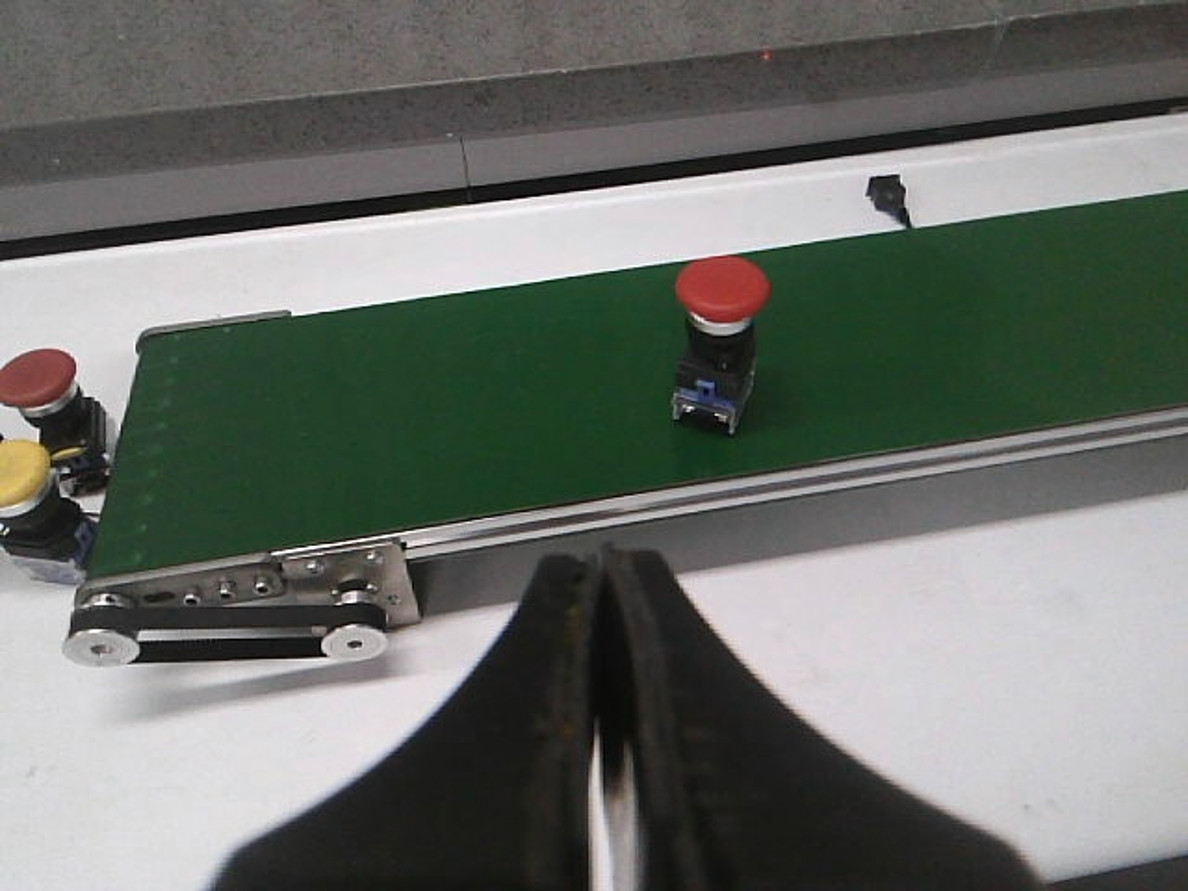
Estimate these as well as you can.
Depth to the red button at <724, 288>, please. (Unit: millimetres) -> 362 mm
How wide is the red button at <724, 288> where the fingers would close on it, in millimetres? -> 37 mm
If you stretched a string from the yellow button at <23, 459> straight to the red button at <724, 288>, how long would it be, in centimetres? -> 32.1 cm
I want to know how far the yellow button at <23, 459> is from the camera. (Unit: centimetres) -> 41.3 cm
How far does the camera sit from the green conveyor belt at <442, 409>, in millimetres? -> 430 mm
